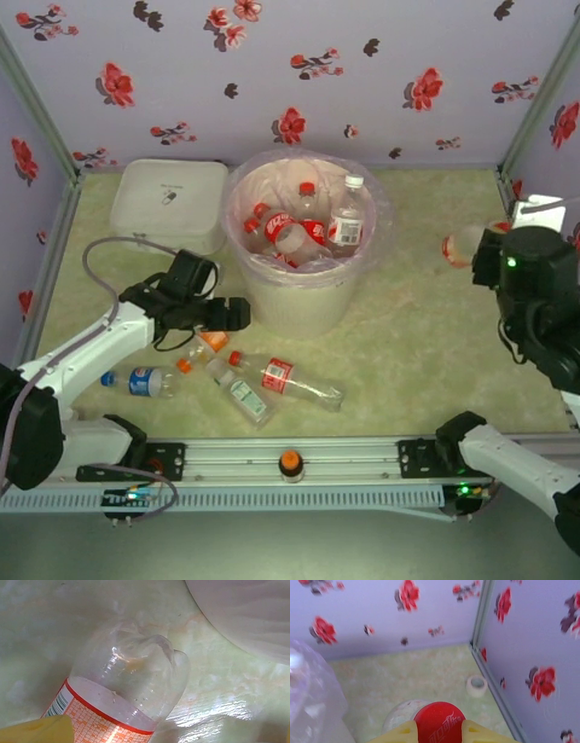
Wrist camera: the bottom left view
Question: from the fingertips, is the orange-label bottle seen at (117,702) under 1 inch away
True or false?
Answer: False

